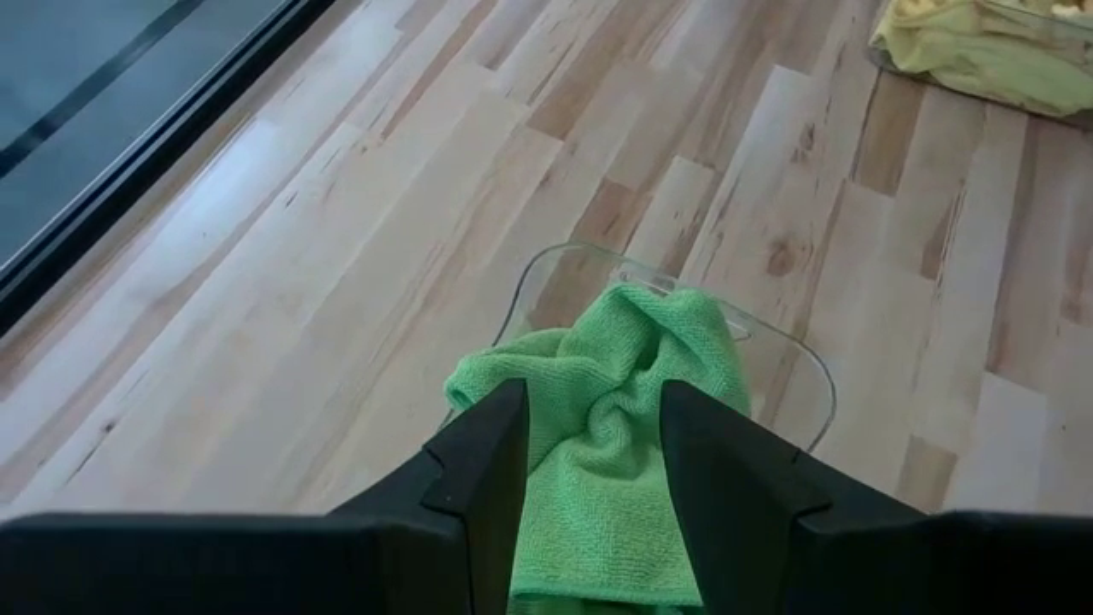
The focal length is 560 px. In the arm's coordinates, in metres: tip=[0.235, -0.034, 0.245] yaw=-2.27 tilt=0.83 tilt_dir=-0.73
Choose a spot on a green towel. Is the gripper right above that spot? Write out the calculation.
Green towel: pixel (602, 554)
Going straight down, the gripper lands at: (565, 513)
Error right in the image ≈ 0.014 m
Error up in the image ≈ -0.017 m
Image right, in the arm's axes = (cos(yaw), sin(yaw)) = (cos(-2.27), sin(-2.27)) = (-0.644, -0.765)
Image up, in the arm's axes = (-sin(yaw), cos(yaw)) = (0.765, -0.644)
Move = error right × image right + error up × image up = 0.014 × (-0.644, -0.765) + (-0.017) × (0.765, -0.644) = (-0.022, 0.000) m
Target = tip + move = (0.235, -0.034) + (-0.022, 0.000) = (0.213, -0.034) m
Distance to move = √((-0.022)² + 0.000²) = 0.022 m
Lined up (within 0.02 m)? 0.022 ≥ 0.02, so no
